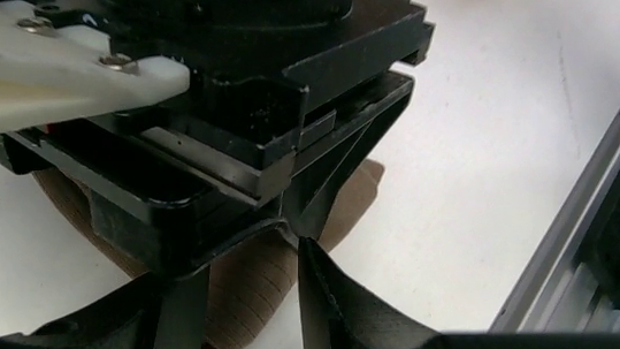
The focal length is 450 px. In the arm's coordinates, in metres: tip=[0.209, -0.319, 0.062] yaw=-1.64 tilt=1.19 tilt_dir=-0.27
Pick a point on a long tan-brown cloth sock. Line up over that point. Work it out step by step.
Long tan-brown cloth sock: at (253, 278)
Where the gripper would land: (206, 259)
Gap right in the picture ~ 0.010 m
Gap up in the picture ~ -0.009 m
Picture right, in the arm's axes = (cos(yaw), sin(yaw)) = (cos(-1.64), sin(-1.64)) = (-0.069, -0.998)
Picture up, in the arm's axes = (-sin(yaw), cos(yaw)) = (0.998, -0.069)
Move = gap right * picture right + gap up * picture up = 0.010 * (-0.069, -0.998) + (-0.009) * (0.998, -0.069) = (-0.010, -0.009) m
Goal = tip + move = (0.209, -0.319) + (-0.010, -0.009) = (0.199, -0.328) m
Distance to move = sqrt((-0.010)**2 + (-0.009)**2) = 0.013 m
Lined up before the move (within 0.02 m)? 0.013 < 0.02, so yes
